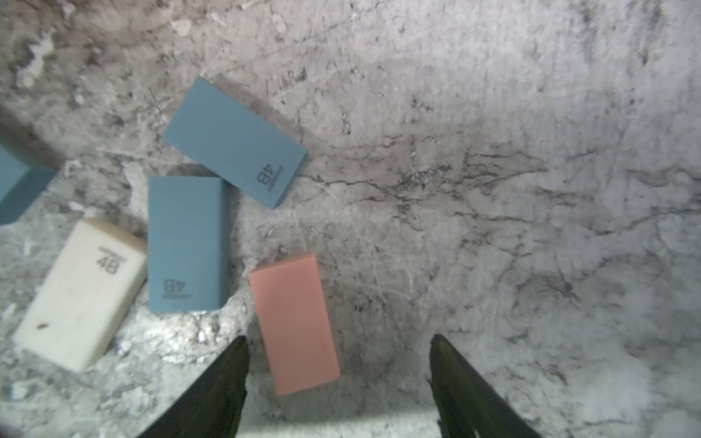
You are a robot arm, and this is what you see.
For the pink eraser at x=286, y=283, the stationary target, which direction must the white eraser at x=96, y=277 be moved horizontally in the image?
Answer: right
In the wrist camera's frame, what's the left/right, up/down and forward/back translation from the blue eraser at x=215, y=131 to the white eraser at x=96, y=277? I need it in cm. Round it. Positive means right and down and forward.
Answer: -4, +5, +0
